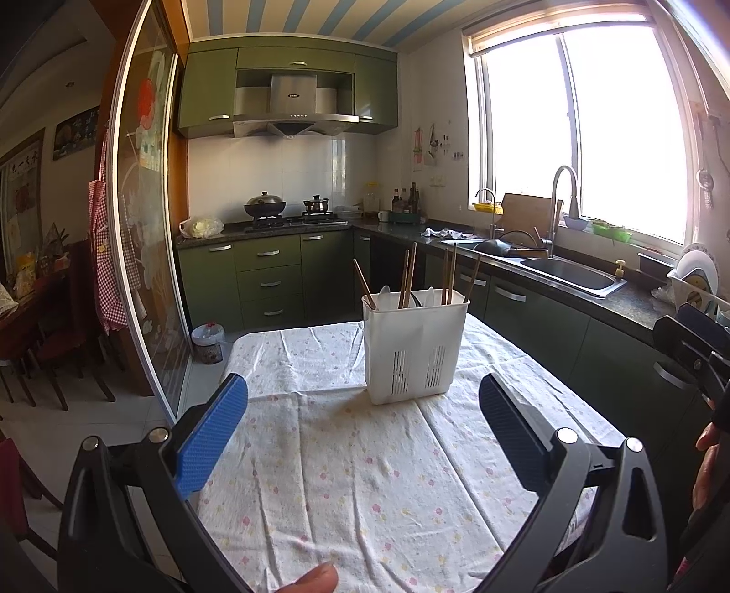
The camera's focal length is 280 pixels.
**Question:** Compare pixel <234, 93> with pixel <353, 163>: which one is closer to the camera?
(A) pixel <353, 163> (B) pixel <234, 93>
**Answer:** (B)

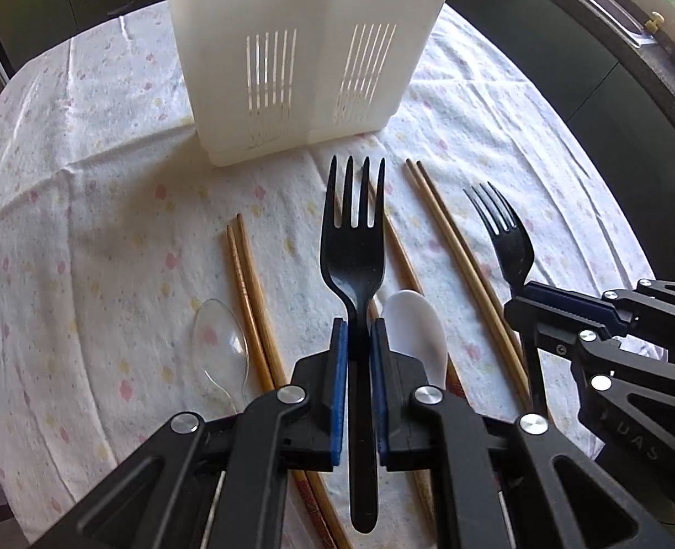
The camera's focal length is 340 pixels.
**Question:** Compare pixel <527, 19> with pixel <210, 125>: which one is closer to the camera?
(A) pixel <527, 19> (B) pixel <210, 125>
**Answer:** (B)

